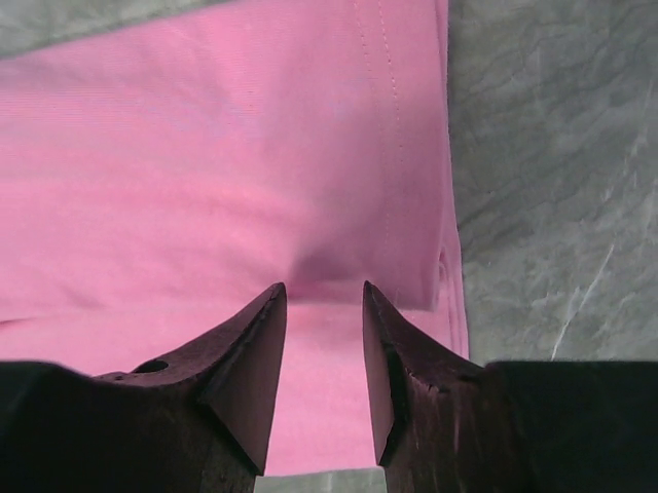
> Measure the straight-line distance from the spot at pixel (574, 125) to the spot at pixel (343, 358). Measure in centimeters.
about 13.5 centimeters
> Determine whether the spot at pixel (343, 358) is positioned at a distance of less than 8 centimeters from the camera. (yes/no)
no
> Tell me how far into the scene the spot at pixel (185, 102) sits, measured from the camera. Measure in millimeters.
about 133 millimeters
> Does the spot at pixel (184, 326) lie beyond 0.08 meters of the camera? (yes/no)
yes
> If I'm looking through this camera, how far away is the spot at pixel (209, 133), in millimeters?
about 137 millimeters
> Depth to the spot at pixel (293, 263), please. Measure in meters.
about 0.161 meters
